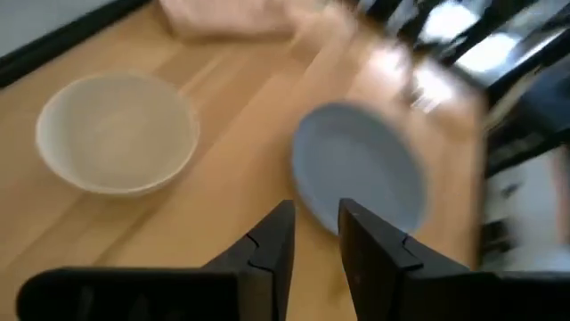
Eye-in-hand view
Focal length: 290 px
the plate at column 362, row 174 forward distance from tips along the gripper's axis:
36.4 centimeters
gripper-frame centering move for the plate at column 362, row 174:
right: 11.7 centimeters / down: 13.1 centimeters
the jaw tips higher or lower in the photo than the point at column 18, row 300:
higher
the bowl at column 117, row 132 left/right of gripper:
left
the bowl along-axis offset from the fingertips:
26.7 centimeters
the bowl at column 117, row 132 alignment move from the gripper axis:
left: 23.3 centimeters / down: 3.3 centimeters
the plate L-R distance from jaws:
right: 11.7 centimeters
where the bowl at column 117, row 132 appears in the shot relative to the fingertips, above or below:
above
